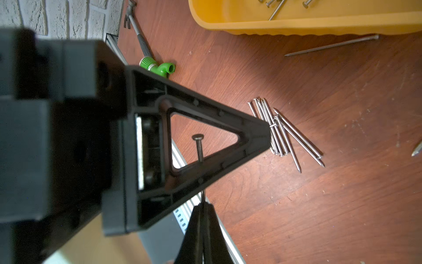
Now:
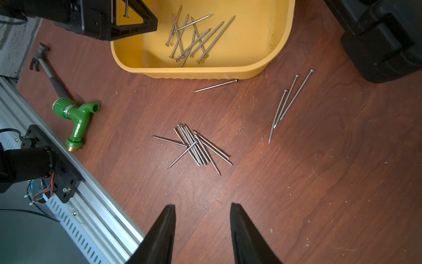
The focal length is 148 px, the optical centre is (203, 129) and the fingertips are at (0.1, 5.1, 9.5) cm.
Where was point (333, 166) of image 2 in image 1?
out of view
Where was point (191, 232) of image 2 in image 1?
[250, 213]
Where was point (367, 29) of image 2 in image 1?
out of view
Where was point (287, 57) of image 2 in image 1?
out of view
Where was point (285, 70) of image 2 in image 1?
out of view
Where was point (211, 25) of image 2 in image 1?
out of view
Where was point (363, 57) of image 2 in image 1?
out of view
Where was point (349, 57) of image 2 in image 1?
out of view
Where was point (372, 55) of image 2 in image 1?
out of view
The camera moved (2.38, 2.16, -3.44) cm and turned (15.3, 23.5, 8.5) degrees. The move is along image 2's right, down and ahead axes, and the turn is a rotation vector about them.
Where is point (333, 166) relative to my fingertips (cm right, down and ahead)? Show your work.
Same point in image 1: out of view, so can't triangulate
Depth by eye: about 19.5 cm
Right of the camera: about 17.2 cm
Down from the camera: about 4.5 cm
From the fingertips = (right, down, depth) - fingertips = (17.2, 4.5, 19.5) - (0.1, 5.1, 9.5) = (17.1, -0.6, 10.0) cm
Between the fingers? no
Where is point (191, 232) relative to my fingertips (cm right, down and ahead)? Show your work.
Same point in image 1: (250, 213)
Lens distortion: small
Without the rotation = (250, 213) rotated by (-15.3, -23.5, -8.5) degrees = (207, 263)
Parallax in y = 263 - 232 = 31 px
Pixels from centre = 263 - 129 = 134 px
Depth = (focal length * move down - pixels from centre * move ahead) / parallax = (148 * 2.16 - 134 * (-3.44)) / 31 = (319.68 - (-460.96)) / 31 = 780.64 / 31 = 25.2 cm
Right of the camera: about -2.0 cm
Down from the camera: about 16.3 cm
From the fingertips = (right, down, depth) - fingertips = (-2.0, 16.3, 25.2) - (0.1, 5.1, 9.5) = (-2.1, 11.2, 15.7) cm
Between the fingers? no
